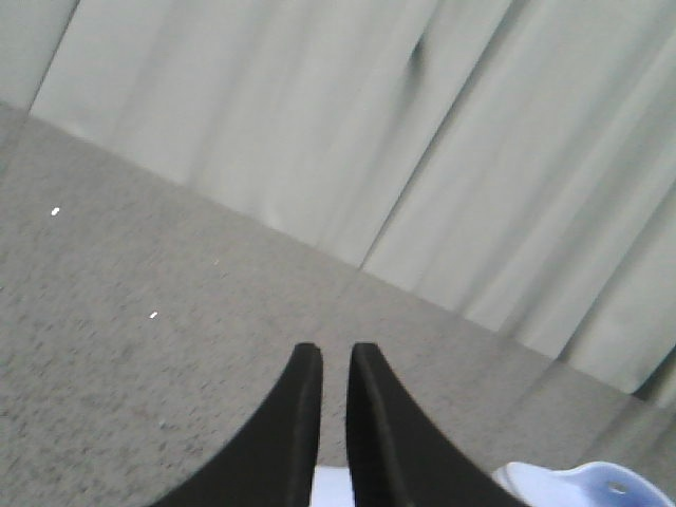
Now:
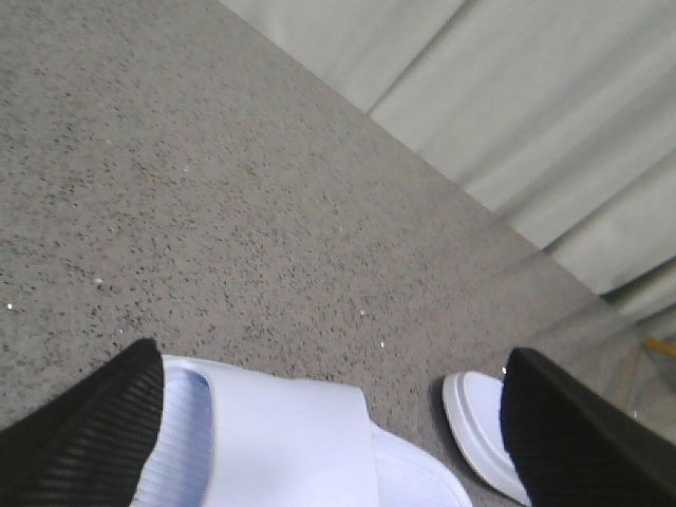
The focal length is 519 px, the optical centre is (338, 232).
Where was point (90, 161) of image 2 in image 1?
[144, 330]
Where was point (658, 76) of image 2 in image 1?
[593, 183]
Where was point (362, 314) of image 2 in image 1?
hidden
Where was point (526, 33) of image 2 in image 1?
[472, 174]
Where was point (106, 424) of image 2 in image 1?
on the gripper
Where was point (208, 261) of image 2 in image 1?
[251, 396]
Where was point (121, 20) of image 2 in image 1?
[150, 229]
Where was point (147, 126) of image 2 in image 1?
[182, 299]
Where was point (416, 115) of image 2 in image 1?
[402, 259]
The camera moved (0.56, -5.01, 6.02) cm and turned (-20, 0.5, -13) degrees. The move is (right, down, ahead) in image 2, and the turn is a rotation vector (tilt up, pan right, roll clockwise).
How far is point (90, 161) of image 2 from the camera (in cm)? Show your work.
Match in image 1: (144, 330)
Lens distortion: small
With the camera's turn undone = (144, 330) rotated by (20, -0.5, 13) degrees = (140, 101)
Shift in y = 101 − 161 = -60 px
Pixels from centre = 101 − 232 = -131 px
Depth = (focal length × move down − pixels from centre × move ahead) ÷ shift = (519 × (-5.01) − (-131) × 6.02) ÷ (-60) = (-2600.19 − (-788.62)) ÷ (-60) = -1811.57 ÷ (-60) = 30.2 cm
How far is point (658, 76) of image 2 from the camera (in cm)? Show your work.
Match in image 1: (593, 183)
Lens distortion: small
With the camera's turn undone = (593, 183) rotated by (20, -0.5, 13) degrees = (634, 54)
Shift in x = 634 − 658 = -24 px
Pixels from centre = 634 − 338 = 296 px
Depth = (focal length × move right − pixels from centre × move ahead) ÷ shift = (519 × 0.56 − 296 × 6.02) ÷ (-24) = (290.64 − 1781.92) ÷ (-24) = -1491.28 ÷ (-24) = 62.1 cm
